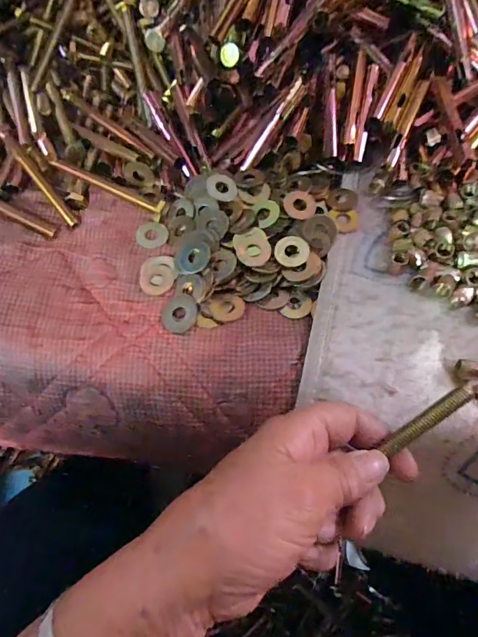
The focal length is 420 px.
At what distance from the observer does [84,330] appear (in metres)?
0.282

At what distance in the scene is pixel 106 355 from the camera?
0.901 ft

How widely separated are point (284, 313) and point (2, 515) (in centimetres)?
65.1

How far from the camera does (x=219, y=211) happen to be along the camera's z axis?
1.015ft

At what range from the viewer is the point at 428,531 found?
244 mm

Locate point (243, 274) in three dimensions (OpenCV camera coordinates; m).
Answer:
(0.003, -0.031, 0.294)

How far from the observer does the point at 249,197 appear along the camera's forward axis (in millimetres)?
317

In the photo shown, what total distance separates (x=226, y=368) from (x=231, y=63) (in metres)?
0.231

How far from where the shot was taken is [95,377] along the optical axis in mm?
273

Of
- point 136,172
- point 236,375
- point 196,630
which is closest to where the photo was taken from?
point 196,630

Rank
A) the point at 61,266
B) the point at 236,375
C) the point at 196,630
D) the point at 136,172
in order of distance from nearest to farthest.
1. the point at 196,630
2. the point at 236,375
3. the point at 61,266
4. the point at 136,172

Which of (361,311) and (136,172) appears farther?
(136,172)

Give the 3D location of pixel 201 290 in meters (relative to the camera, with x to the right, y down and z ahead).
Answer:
(-0.026, -0.020, 0.288)

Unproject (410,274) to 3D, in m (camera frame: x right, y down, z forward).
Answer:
(0.120, -0.031, 0.290)

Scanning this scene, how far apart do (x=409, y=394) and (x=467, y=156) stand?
7.05 inches

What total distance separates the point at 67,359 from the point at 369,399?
19.6 cm

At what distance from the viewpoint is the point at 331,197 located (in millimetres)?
322

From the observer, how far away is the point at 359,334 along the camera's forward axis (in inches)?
10.67

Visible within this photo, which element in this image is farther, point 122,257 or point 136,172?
point 136,172

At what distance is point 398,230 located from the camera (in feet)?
0.981

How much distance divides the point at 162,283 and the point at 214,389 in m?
0.087

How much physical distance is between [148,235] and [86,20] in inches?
7.67

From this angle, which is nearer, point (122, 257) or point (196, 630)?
point (196, 630)
